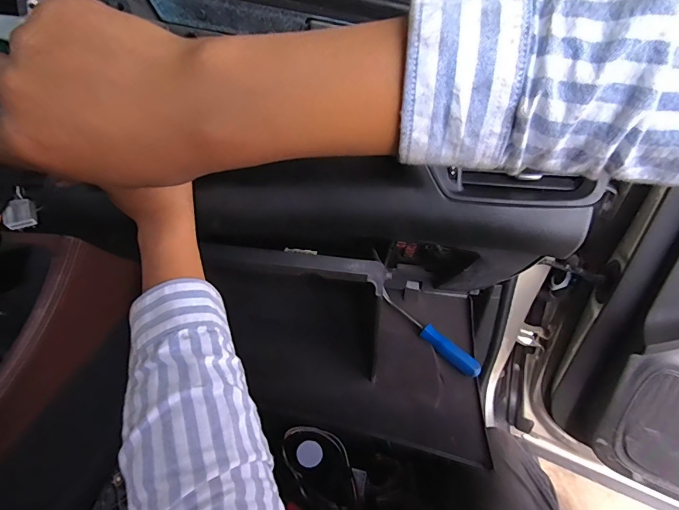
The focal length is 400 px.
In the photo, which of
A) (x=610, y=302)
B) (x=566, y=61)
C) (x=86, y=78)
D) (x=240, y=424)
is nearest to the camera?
(x=566, y=61)

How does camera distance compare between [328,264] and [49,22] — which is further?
[328,264]

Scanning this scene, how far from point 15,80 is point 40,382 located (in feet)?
1.725

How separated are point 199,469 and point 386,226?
0.278m

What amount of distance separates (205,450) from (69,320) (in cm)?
48.2

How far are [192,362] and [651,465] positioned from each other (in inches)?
29.99

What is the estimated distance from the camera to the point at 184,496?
0.734ft

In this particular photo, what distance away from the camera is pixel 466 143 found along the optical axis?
0.166m

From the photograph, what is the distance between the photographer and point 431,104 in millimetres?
155

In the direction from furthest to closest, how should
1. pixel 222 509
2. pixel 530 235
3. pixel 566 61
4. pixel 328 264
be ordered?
pixel 328 264 > pixel 530 235 > pixel 222 509 > pixel 566 61

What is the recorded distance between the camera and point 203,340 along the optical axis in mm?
289

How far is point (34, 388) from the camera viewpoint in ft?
1.752

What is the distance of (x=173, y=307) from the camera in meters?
0.296

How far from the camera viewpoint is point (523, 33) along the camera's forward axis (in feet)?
0.471

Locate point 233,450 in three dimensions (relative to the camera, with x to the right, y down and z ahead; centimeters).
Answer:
(-6.6, 12.2, 25.0)

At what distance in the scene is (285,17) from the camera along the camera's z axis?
0.400 meters

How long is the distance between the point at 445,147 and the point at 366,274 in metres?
0.361

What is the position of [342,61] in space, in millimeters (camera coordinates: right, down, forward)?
(1, -76, 158)

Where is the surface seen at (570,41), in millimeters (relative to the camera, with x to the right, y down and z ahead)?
(81, -75, 141)

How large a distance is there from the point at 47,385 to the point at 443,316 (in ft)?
1.940

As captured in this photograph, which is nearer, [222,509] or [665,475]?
[222,509]

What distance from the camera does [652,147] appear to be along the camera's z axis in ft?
0.504
